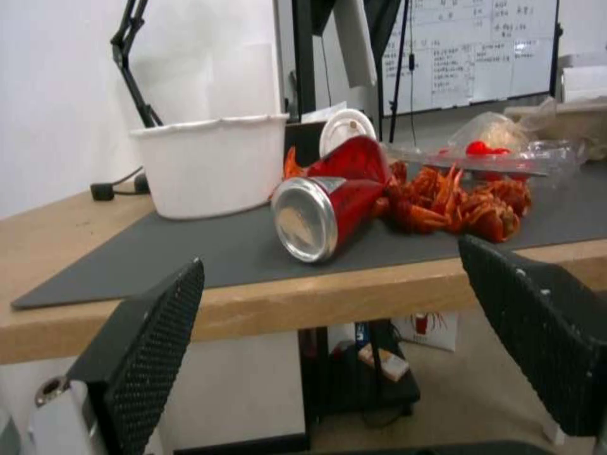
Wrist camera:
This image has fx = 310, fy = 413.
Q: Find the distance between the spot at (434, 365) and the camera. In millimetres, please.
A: Roughly 1322 millimetres from the viewpoint.
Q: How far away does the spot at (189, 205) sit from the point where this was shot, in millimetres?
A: Around 395 millimetres.
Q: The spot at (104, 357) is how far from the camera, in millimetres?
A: Its depth is about 70 millimetres.
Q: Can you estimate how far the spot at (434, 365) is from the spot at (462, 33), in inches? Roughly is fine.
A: Approximately 77 inches.
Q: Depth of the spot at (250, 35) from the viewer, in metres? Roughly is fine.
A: Looks like 0.78 metres.
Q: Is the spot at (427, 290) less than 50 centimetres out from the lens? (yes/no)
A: Yes
